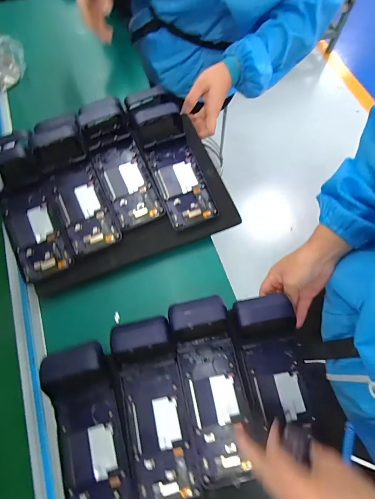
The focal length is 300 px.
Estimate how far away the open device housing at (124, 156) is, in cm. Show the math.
Edge pixels: (93, 102), (142, 225)
Physical size ≈ 22.2 cm
Size in pixels = √((142 - 93)² + (225 - 102)²) = 132 px
Distance from the camera = focal length × physical size / size in pixels = 300 × 22.2 / 132 = 50.5 cm
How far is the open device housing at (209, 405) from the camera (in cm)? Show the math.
Edge pixels: (196, 299), (233, 485)
Physical size ≈ 24.5 cm
Size in pixels = √((233 - 196)² + (485 - 299)²) = 190 px
Distance from the camera = focal length × physical size / size in pixels = 300 × 24.5 / 190 = 38.7 cm
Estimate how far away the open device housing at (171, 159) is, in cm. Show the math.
Edge pixels: (145, 90), (196, 225)
Physical size ≈ 24.5 cm
Size in pixels = √((196 - 145)² + (225 - 90)²) = 144 px
Distance from the camera = focal length × physical size / size in pixels = 300 × 24.5 / 144 = 51.0 cm
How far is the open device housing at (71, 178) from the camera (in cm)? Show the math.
Edge pixels: (49, 118), (99, 250)
Physical size ≈ 22.8 cm
Size in pixels = √((99 - 49)² + (250 - 118)²) = 141 px
Distance from the camera = focal length × physical size / size in pixels = 300 × 22.8 / 141 = 48.5 cm
